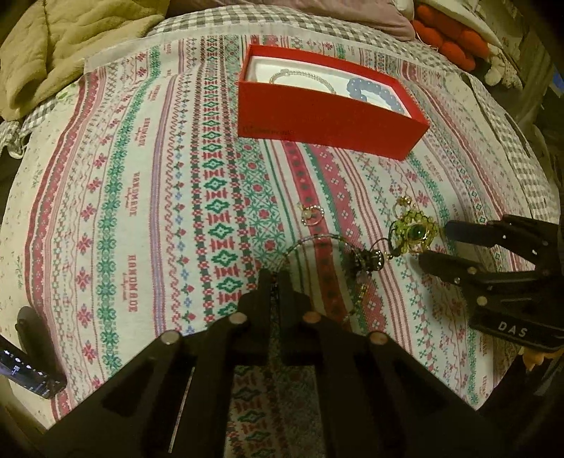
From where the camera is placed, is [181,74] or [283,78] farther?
[181,74]

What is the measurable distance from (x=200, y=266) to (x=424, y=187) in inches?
8.70

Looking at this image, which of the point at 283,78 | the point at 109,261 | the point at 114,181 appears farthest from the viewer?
the point at 283,78

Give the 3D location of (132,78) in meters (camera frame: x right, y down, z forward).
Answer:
(-0.221, -0.225, 0.231)

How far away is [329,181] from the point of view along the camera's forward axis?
0.171 m

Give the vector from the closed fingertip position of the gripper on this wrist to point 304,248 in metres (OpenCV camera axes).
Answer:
(0.022, -0.017, 0.016)

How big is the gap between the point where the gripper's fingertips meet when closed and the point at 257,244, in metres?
0.025

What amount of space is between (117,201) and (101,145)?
0.084m

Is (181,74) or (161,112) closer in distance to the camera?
(161,112)

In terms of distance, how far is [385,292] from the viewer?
139mm

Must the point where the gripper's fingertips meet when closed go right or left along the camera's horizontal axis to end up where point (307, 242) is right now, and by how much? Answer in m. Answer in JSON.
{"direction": "right", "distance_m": 0.024}

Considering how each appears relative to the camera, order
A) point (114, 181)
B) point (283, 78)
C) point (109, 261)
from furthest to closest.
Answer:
point (283, 78) → point (114, 181) → point (109, 261)

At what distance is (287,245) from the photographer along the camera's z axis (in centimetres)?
14.6

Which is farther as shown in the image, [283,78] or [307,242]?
[283,78]

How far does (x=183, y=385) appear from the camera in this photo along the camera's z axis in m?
0.056

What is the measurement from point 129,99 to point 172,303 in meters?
0.249

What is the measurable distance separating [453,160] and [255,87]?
0.907ft

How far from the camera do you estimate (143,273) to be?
0.412 feet

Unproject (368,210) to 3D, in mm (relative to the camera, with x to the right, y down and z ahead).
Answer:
(78, -9, 165)

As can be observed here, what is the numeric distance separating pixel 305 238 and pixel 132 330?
136 mm

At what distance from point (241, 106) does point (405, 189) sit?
0.166 metres

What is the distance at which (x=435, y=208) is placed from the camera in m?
0.176

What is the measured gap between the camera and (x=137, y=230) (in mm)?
136

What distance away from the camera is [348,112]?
0.154 metres

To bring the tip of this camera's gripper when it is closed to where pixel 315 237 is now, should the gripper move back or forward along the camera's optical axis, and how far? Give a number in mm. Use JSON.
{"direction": "forward", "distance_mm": 20}

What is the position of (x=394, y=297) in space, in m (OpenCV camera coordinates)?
(0.090, 0.056, 0.136)

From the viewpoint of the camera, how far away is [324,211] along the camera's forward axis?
0.524ft
